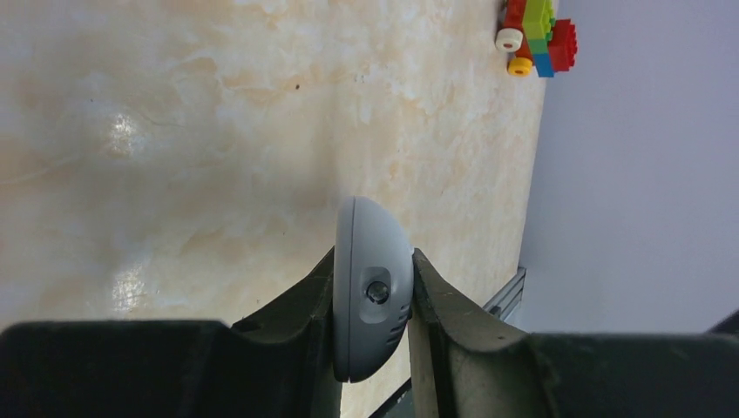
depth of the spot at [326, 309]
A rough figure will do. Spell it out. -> Nine centimetres
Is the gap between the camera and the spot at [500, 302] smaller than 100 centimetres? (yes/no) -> Yes
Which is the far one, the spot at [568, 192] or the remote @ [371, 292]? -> The spot at [568, 192]
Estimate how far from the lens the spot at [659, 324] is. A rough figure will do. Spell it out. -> Sixty-eight centimetres
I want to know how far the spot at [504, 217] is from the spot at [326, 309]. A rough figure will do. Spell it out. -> Fifty-four centimetres
